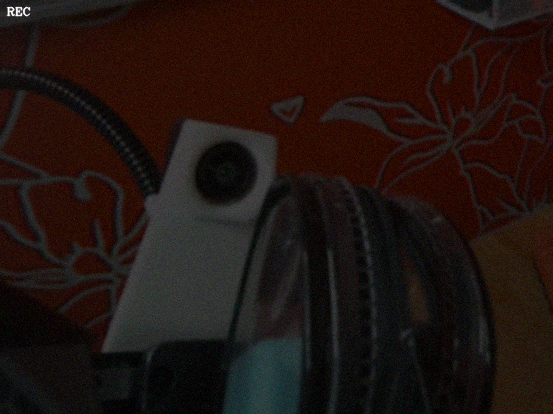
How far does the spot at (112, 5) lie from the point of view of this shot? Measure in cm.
About 53.6 centimeters
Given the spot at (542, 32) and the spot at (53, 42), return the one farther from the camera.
The spot at (542, 32)
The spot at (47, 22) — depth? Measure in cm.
About 55.1 centimeters
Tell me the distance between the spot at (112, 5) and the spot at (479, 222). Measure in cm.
About 59.0 centimeters
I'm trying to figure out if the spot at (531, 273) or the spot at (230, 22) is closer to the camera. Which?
The spot at (230, 22)
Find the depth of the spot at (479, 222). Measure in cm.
About 82.5 centimeters
